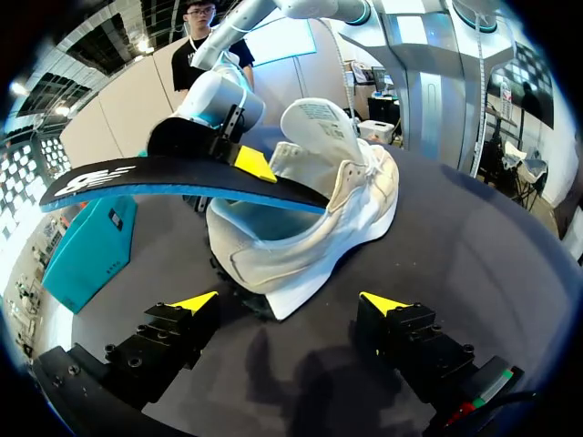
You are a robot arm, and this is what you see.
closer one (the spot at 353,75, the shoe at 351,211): The shoe at 351,211
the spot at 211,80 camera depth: 23 centimeters
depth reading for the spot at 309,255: 16 centimeters
